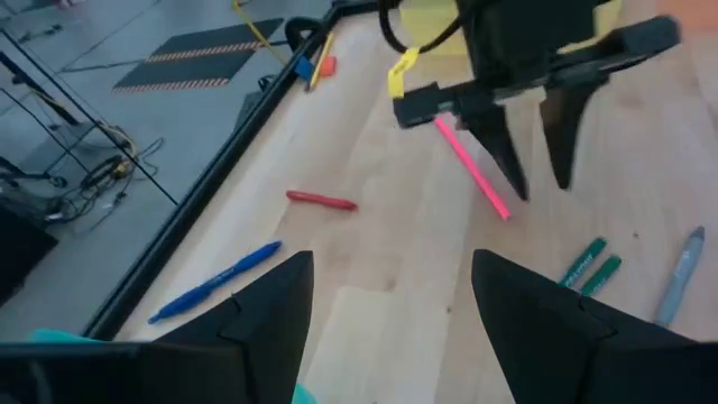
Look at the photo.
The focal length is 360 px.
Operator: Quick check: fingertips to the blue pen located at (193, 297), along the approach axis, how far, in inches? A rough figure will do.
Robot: 7in
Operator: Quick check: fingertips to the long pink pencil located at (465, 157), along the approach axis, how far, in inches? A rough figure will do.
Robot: 10in
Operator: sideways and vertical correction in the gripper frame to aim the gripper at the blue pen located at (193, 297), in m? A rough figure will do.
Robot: 0.17m to the left; 0.14m down
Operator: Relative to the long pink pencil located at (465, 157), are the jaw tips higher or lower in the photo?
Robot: lower
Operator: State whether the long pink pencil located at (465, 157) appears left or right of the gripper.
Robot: right
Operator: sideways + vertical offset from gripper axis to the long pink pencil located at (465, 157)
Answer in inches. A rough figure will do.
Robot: 4in to the right; 1in down
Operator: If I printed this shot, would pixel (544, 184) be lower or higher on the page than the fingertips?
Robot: higher
